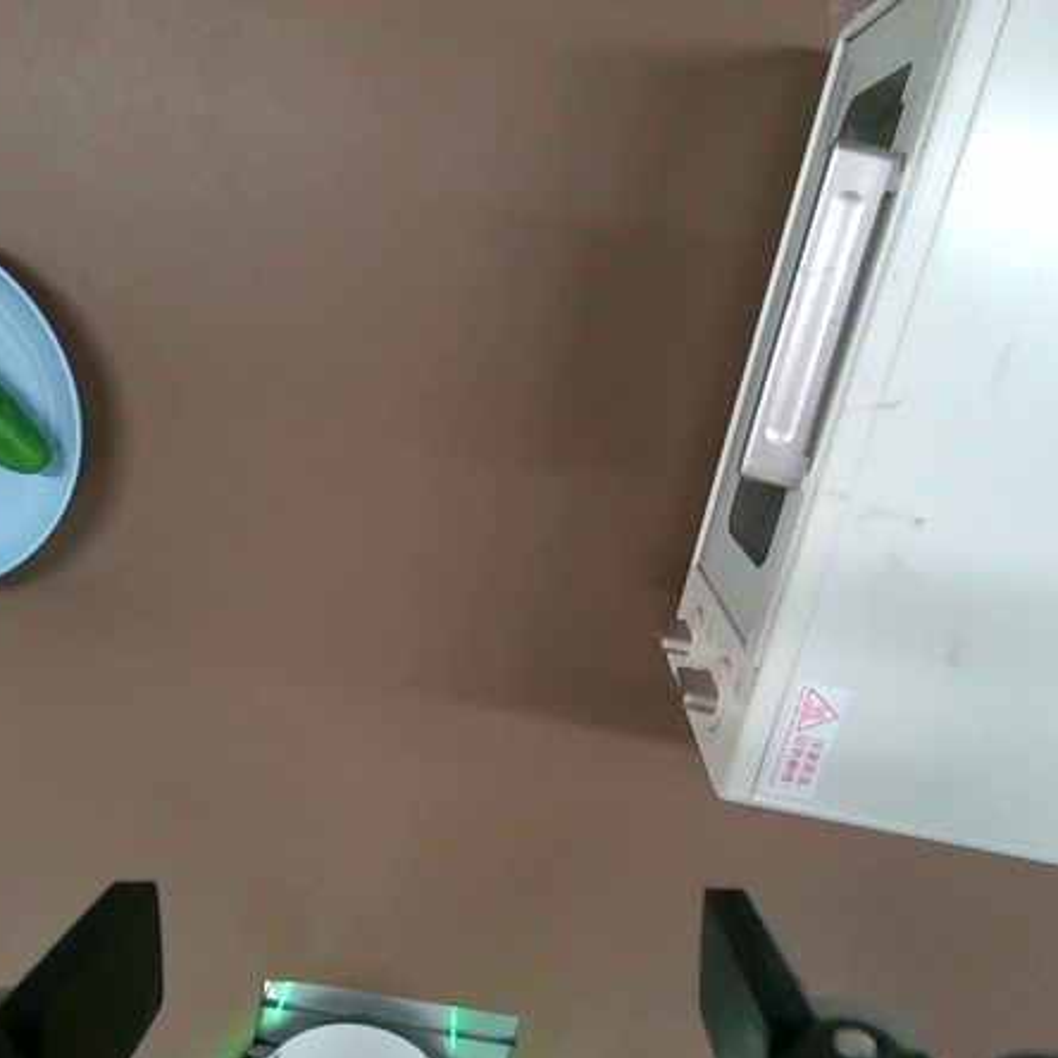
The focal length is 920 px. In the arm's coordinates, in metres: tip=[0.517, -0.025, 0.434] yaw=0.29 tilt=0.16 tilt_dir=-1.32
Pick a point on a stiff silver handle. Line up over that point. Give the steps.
Stiff silver handle: pixel (859, 177)
Spot straight below the gripper: (497, 462)
Gap right in the image: about 0.145 m
Gap up in the image: about 0.140 m
Image right, in the arm's axes = (cos(yaw), sin(yaw)) = (cos(0.29), sin(0.29)) = (0.958, 0.286)
Image up, in the arm's axes = (-sin(yaw), cos(yaw)) = (-0.286, 0.958)
Move = gap right * image right + gap up * image up = 0.145 * (0.958, 0.286) + 0.140 * (-0.286, 0.958) = (0.099, 0.176) m
Target = tip + move = (0.517, -0.025) + (0.099, 0.176) = (0.616, 0.151) m
Distance to move = sqrt(0.099^2 + 0.176^2) = 0.202 m
Already lined up (within 0.02 m)? 0.202 >= 0.02, so no
